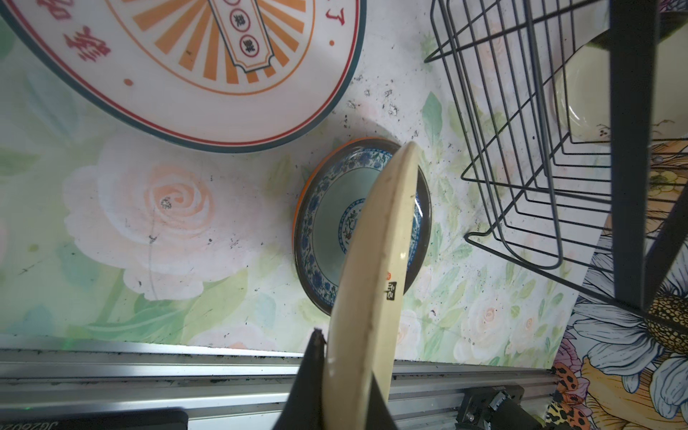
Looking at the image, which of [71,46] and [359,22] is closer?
[71,46]

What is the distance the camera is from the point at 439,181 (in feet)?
0.935

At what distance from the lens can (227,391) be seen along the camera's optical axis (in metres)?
0.199

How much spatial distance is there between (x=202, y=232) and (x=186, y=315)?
6.1 cm

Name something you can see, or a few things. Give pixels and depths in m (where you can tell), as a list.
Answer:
- cream plate (375, 261)
- blue-patterned plate (327, 230): 0.205 m

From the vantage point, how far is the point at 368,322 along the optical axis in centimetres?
6.2

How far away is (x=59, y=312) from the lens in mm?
150

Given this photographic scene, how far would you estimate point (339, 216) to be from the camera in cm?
21.0

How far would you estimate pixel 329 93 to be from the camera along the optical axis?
0.536ft

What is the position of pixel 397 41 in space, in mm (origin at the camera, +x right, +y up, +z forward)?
(59, 146, 227)

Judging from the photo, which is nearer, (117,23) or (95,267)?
(117,23)

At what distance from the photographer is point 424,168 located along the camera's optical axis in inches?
10.63

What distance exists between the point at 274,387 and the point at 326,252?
136 mm

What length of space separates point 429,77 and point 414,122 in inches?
1.81

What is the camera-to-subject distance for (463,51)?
268 mm

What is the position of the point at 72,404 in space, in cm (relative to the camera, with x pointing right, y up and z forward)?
(-16.4, -11.6, 15.1)

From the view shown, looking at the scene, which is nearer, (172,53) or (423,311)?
(172,53)

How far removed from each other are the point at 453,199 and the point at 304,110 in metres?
0.227
